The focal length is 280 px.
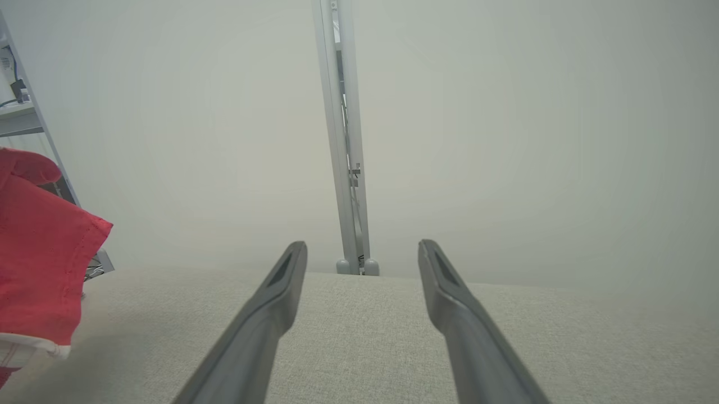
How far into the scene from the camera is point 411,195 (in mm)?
650

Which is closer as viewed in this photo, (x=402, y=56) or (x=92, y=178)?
(x=402, y=56)

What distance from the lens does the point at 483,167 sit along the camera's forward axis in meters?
0.580

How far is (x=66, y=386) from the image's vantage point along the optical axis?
279mm

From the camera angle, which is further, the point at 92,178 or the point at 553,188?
the point at 92,178

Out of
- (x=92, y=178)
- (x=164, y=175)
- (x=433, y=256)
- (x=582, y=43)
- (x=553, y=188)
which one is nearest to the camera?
(x=433, y=256)

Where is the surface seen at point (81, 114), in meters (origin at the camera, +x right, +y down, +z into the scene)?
(-0.825, -0.331, 0.797)

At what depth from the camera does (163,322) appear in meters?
0.368

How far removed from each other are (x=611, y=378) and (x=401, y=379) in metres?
0.193

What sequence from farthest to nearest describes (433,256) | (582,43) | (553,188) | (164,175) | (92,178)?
(92,178)
(164,175)
(553,188)
(582,43)
(433,256)

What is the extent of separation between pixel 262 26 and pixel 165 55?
27.5cm

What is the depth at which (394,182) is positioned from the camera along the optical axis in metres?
0.648

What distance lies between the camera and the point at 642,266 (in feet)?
1.845

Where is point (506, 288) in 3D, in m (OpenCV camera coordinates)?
(0.218, 0.094, 0.407)

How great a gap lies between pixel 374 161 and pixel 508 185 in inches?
11.47

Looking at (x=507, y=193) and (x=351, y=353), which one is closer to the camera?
(x=351, y=353)

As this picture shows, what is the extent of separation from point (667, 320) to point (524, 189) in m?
0.325

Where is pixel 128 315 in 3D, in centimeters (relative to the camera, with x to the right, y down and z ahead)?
(-33.3, 13.1, 39.6)

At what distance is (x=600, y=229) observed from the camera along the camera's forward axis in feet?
1.839

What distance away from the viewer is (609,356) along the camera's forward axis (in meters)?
0.268

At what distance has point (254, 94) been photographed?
0.645 meters

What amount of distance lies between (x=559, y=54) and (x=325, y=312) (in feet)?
1.905

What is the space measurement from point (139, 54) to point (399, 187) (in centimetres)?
72.9
